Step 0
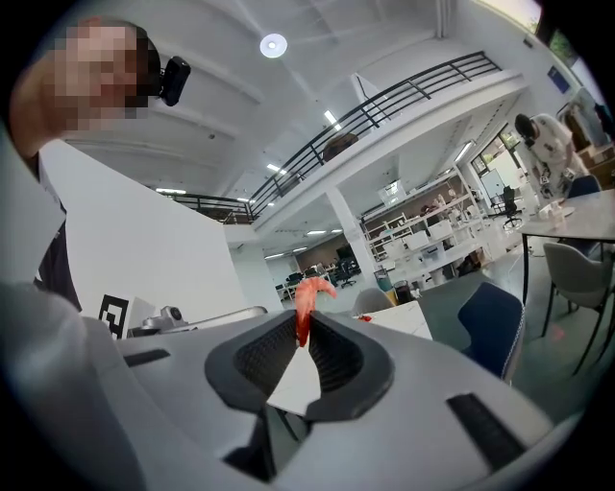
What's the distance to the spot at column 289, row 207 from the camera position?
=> Approximately 3.17 meters.
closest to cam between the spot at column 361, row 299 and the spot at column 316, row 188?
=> The spot at column 361, row 299.
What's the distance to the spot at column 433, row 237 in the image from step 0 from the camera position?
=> Approximately 1.81 meters.
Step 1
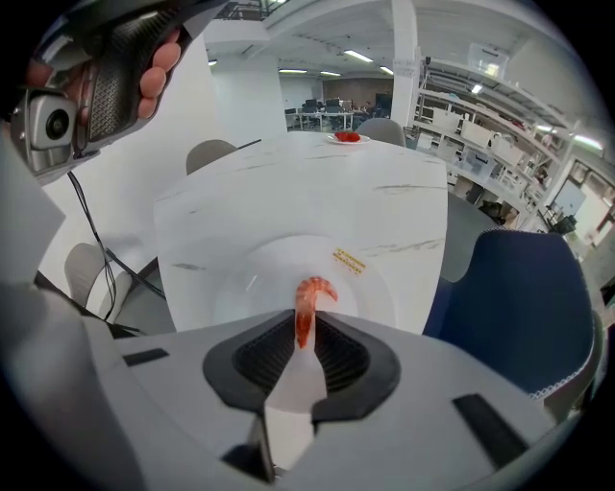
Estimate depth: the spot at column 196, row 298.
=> Approximately 0.13 meters.
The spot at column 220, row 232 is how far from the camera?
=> Approximately 0.20 meters.
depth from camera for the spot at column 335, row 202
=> Approximately 0.21 meters.
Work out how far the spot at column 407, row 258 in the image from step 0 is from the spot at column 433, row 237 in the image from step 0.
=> Approximately 0.62 meters.
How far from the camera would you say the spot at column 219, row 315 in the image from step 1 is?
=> Approximately 0.12 meters.
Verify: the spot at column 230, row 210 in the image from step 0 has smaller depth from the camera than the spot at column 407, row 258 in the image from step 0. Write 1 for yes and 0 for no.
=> 0
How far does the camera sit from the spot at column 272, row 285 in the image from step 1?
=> Approximately 0.14 meters.
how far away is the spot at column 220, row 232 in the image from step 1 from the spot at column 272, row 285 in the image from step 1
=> Approximately 0.12 meters.
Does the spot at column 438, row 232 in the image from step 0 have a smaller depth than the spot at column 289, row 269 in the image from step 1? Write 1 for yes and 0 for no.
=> 0
